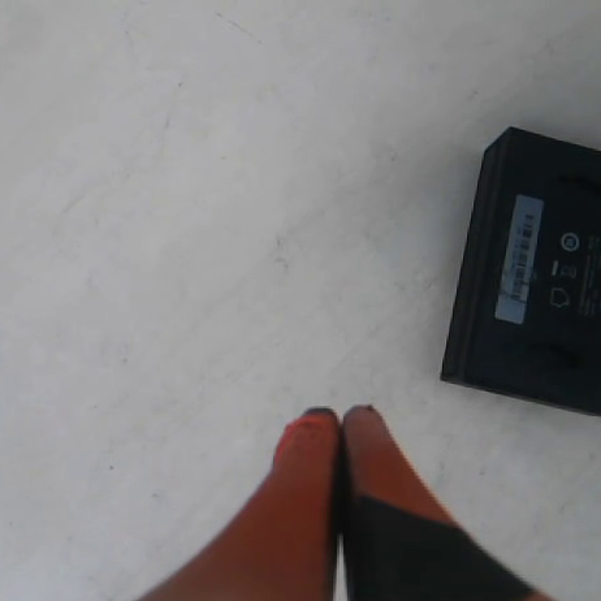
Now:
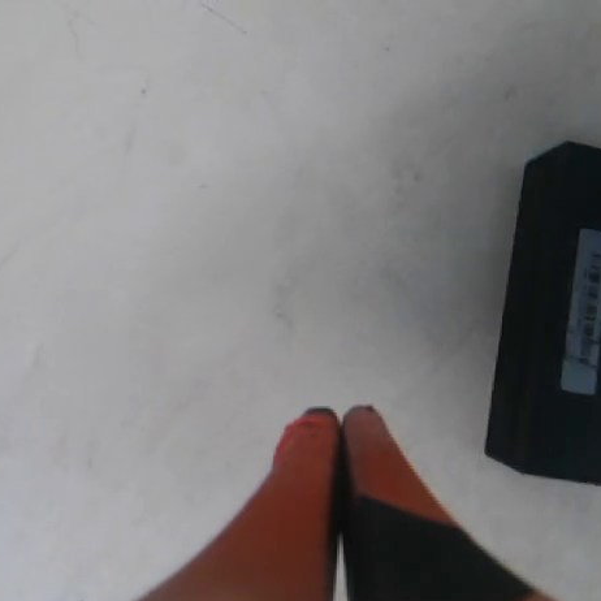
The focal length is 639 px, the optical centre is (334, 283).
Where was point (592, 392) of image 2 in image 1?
[521, 321]
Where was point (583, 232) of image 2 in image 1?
[519, 197]
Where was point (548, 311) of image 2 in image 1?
[488, 258]
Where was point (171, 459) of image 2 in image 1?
[187, 366]
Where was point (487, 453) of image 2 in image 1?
[442, 378]
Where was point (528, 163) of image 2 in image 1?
[487, 149]
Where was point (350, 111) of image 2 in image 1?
[342, 104]
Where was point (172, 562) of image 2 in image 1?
[184, 446]
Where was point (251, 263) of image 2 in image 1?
[258, 218]
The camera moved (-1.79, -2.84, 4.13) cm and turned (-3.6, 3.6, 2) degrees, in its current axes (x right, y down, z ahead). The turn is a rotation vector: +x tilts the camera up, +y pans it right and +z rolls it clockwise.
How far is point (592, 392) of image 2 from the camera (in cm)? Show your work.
In image 1: (521, 321)
Lens distortion: small
With the camera's turn undone = (521, 321) rotated by (3.6, -3.6, -2) degrees = (478, 275)
Parallax in y = 275 − 392 = -117 px
Pixels from centre = 275 − 283 = -8 px
Depth = (focal length × move down − pixels from centre × move ahead) / parallax = (639 × (-2.84) − (-8) × 4.13) / (-117) = (-1814.76 − (-33.04)) / (-117) = -1781.72 / (-117) = 15.2 cm
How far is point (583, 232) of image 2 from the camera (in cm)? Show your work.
In image 1: (519, 197)
Lens distortion: small
With the camera's turn undone = (519, 197) rotated by (3.6, -3.6, -2) degrees = (474, 152)
Parallax in x = 474 − 583 = -109 px
Pixels from centre = 474 − 334 = 140 px
Depth = (focal length × move right − pixels from centre × move ahead) / parallax = (639 × (-1.79) − 140 × 4.13) / (-109) = (-1143.81 − 578.2) / (-109) = -1722.01 / (-109) = 15.8 cm
